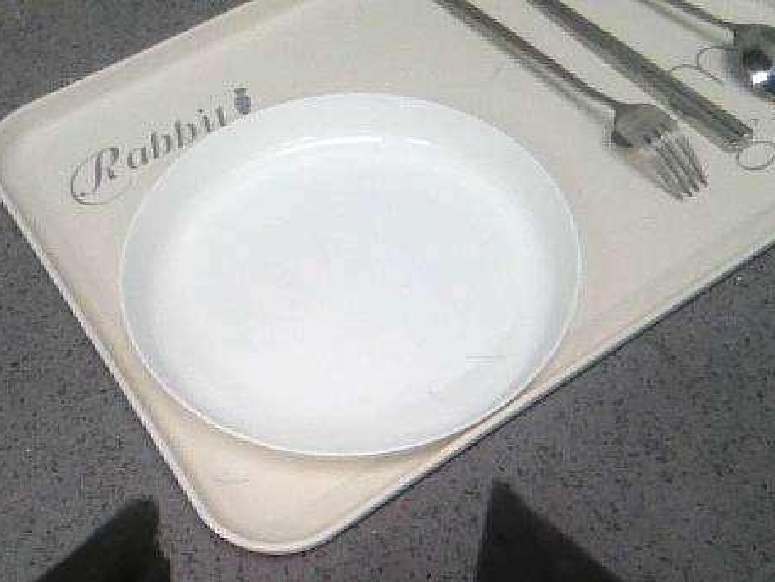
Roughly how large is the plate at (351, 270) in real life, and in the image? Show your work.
Real span ≈ 18.3 cm
Edges: (121, 274), (579, 274)
Apparent span = 579 − 121 = 458 px
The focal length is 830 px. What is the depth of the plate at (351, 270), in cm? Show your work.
Distance = focal length × real span / apparent span = 830 × 18.3 / 458 = 33.2 cm
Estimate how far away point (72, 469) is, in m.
0.32
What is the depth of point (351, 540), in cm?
29.4
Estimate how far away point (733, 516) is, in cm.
29.1
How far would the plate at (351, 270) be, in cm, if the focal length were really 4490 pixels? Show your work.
Distance = focal length × real span / apparent span = 4490 × 18.3 / 458 = 179.4 cm
